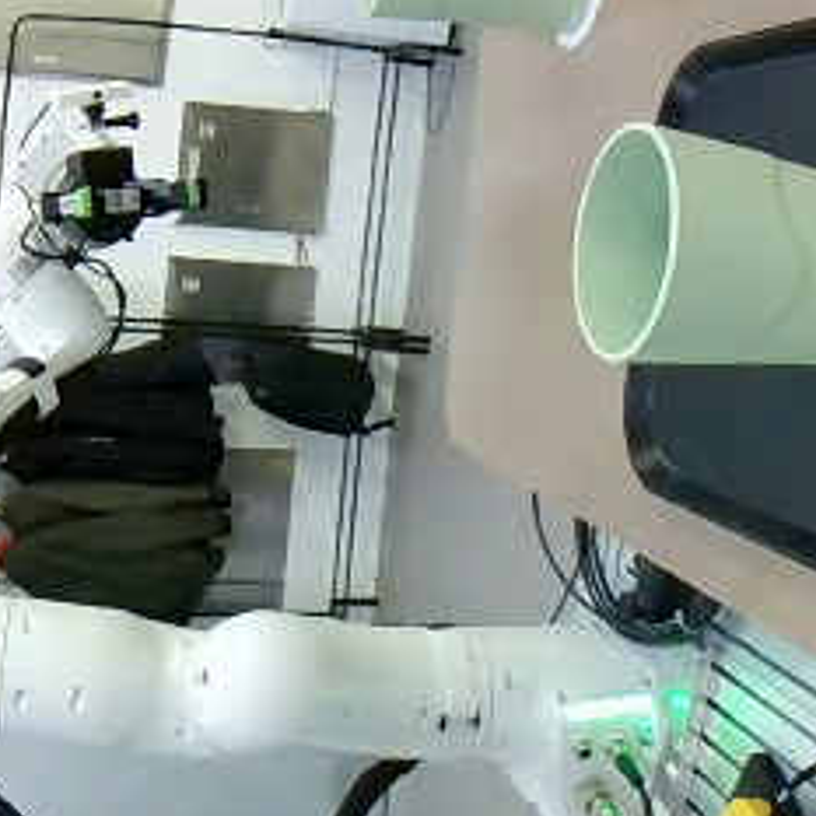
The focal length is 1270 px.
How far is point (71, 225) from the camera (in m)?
1.108
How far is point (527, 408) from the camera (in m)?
0.982
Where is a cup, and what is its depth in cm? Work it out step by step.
Pixel: (800, 260)
Endpoints: (791, 365), (794, 165)
Size in the image = sqrt((794 - 791)**2 + (365 - 165)**2) = 200 px
True size ~ 7.4 cm
Distance from the camera = focal length * true size / size in the image = 1270 * 7.4 / 200 = 47.0 cm
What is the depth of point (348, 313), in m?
4.376
